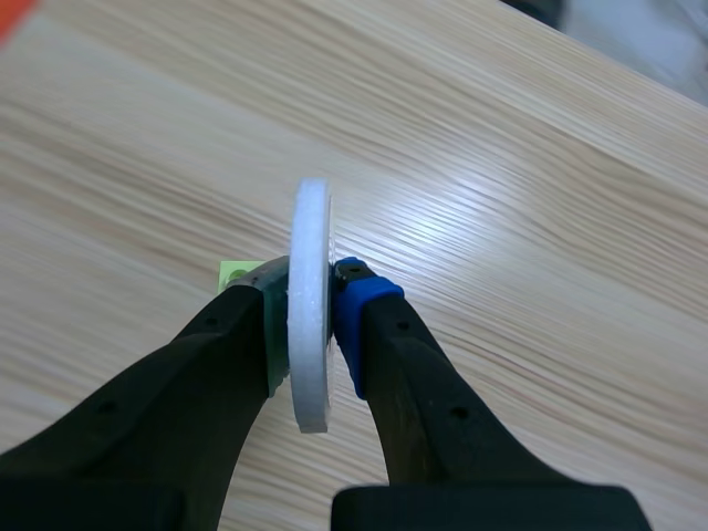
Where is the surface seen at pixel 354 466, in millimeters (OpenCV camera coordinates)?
(-3, 91, 192)

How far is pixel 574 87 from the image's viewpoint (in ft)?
0.920

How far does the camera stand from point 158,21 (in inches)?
8.97

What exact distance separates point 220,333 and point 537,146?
0.236 m

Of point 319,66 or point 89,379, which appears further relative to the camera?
point 319,66

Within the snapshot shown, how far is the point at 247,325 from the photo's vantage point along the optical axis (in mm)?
96

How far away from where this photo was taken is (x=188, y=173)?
0.210 meters

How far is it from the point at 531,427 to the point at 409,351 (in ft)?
0.551

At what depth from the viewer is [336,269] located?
0.119 meters

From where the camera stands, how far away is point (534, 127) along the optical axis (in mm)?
264

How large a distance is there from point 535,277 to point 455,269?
0.157ft

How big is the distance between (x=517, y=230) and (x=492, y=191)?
0.085 ft

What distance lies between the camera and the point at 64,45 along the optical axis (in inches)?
8.39

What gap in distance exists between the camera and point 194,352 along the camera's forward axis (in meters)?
0.077

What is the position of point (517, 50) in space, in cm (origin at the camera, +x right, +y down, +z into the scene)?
(10.2, -13.8, 27.8)

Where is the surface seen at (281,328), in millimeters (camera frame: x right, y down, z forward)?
(-20, 17, 113)

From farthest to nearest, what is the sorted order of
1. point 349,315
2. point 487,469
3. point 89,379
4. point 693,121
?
1. point 693,121
2. point 89,379
3. point 349,315
4. point 487,469

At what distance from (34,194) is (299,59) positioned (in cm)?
14.8

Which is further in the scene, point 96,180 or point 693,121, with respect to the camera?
point 693,121

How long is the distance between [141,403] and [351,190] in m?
0.175

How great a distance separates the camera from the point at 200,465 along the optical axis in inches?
3.04

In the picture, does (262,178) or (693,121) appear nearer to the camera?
(262,178)

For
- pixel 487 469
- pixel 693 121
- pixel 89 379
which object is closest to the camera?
pixel 487 469
